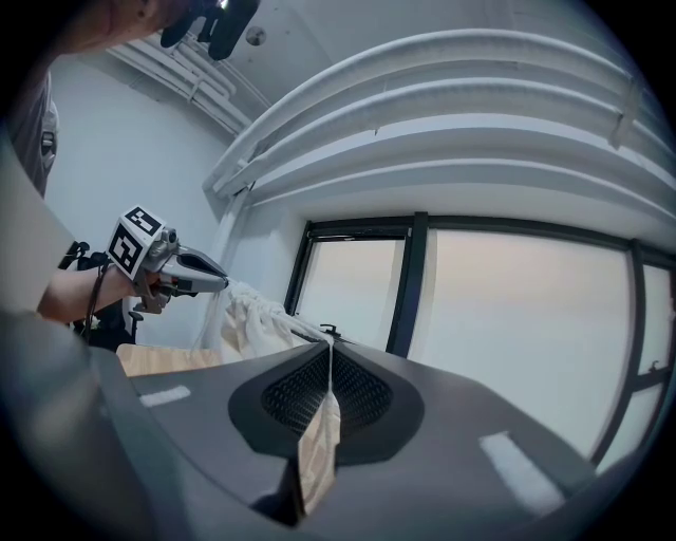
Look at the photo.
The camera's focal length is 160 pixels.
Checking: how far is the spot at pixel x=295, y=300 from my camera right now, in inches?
49.2 inches
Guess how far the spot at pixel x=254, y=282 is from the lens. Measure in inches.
45.1 inches
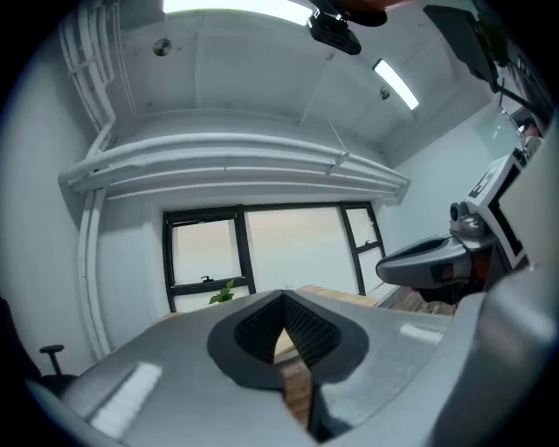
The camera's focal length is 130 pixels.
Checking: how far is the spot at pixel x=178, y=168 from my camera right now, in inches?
36.8 inches
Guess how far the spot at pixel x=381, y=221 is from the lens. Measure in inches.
88.5 inches
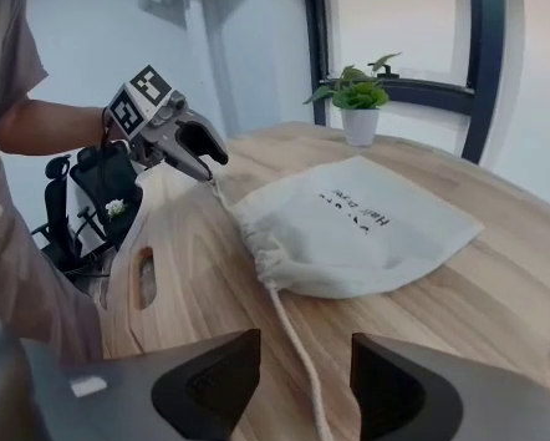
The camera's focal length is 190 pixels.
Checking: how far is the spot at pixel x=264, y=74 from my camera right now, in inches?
39.5 inches
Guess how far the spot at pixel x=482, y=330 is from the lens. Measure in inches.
3.2 inches
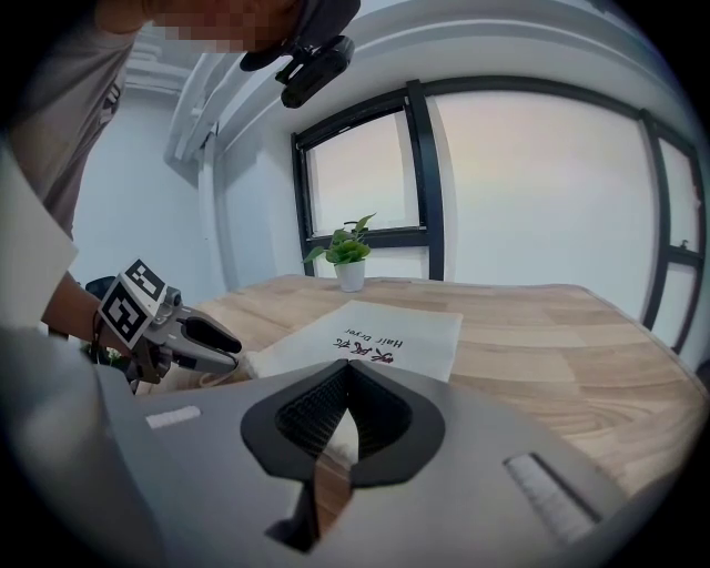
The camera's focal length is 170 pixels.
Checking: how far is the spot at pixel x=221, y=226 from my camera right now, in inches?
53.7 inches
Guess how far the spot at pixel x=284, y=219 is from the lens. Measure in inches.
42.5 inches
